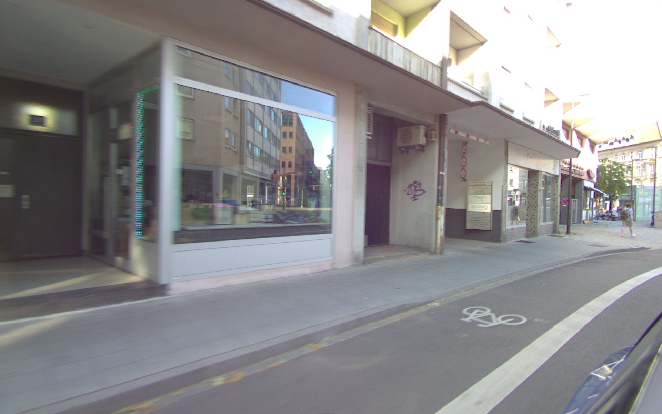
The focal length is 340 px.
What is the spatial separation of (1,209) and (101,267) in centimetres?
252

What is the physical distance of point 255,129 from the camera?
10.2 meters

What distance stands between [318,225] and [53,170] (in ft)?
17.0

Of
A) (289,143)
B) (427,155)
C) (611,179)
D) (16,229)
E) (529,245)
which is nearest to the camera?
(16,229)

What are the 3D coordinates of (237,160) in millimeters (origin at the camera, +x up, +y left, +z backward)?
(996, 2172, -8360)

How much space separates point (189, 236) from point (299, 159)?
3.46 metres

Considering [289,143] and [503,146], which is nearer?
[289,143]

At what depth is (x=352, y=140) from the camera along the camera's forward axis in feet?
23.5

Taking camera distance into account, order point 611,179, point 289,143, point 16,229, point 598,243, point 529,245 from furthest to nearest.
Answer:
point 611,179
point 598,243
point 529,245
point 289,143
point 16,229

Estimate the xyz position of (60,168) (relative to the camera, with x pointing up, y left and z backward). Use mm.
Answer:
(639, 5124, -6598)

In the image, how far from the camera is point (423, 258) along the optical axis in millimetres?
8423

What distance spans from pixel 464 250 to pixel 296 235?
6.33 m

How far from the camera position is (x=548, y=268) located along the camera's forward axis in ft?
28.0

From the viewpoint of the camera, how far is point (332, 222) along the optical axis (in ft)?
22.4

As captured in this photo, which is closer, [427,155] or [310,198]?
[310,198]

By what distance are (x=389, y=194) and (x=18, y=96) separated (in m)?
9.27

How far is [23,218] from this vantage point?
6.27 metres

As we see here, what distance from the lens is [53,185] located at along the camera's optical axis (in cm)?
655

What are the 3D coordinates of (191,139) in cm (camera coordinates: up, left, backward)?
(179, 395, -1005)

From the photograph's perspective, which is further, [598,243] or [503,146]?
[598,243]

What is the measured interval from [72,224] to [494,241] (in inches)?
506

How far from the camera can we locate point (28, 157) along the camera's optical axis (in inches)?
248

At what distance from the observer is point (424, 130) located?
9387 millimetres
